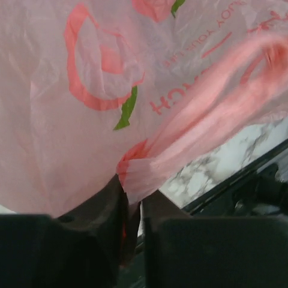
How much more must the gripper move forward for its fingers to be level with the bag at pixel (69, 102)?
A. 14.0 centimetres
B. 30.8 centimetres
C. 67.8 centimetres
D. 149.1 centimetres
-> A. 14.0 centimetres
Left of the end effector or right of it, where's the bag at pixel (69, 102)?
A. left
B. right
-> A. left
